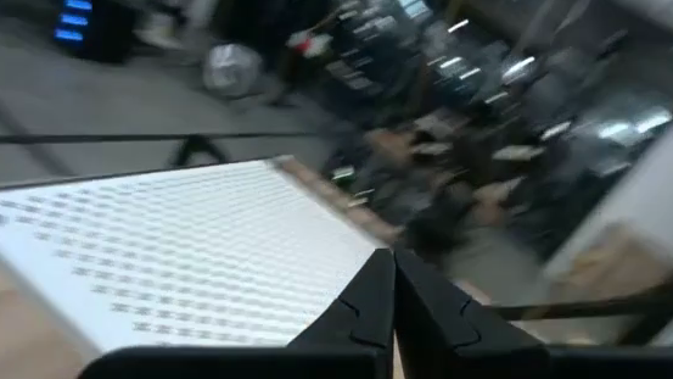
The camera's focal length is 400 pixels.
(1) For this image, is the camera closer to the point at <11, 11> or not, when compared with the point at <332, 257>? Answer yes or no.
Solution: no
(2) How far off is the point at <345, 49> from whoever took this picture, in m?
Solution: about 4.28 metres
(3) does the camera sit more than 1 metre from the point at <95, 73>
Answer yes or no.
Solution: yes
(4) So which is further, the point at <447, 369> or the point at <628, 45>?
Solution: the point at <628, 45>
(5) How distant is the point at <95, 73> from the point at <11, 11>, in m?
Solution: about 0.89 metres
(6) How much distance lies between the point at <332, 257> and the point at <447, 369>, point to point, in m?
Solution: about 0.31 metres
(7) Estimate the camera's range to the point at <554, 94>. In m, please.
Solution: about 3.68 metres
